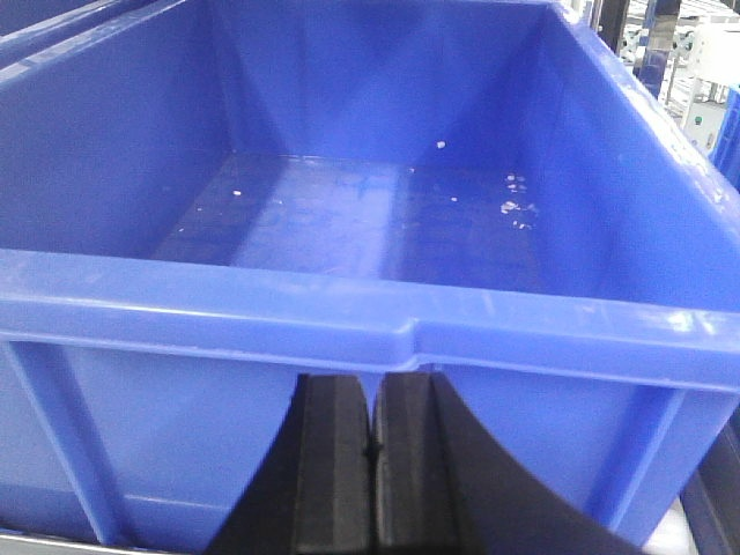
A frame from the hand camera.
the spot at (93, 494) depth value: 0.232 metres.
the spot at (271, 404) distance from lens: 0.184 metres.
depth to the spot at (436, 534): 0.069 metres.
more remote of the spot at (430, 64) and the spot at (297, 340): The spot at (430, 64).
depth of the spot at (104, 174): 0.387 metres.
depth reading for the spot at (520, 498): 0.072 metres.
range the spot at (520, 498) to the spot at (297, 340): 0.089 metres.
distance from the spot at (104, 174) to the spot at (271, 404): 0.270 metres.
